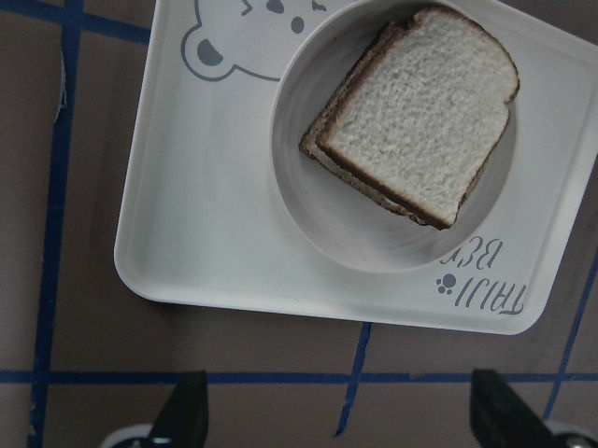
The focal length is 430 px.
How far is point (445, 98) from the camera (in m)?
0.284
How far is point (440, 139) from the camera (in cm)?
28.9
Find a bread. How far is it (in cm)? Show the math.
Pixel: (420, 112)
Opposite edges: (367, 196), (481, 28)
Apparent size = sqrt((481 - 367)^2 + (196 - 28)^2) = 203 px
True size ≈ 13.0 cm
Distance = focal length * true size / apparent size = 430 * 13.0 / 203 = 27.5 cm
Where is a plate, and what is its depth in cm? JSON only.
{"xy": [298, 178], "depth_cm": 31.1}
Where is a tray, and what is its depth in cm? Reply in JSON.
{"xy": [187, 233], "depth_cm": 30.6}
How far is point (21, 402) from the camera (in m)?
0.313
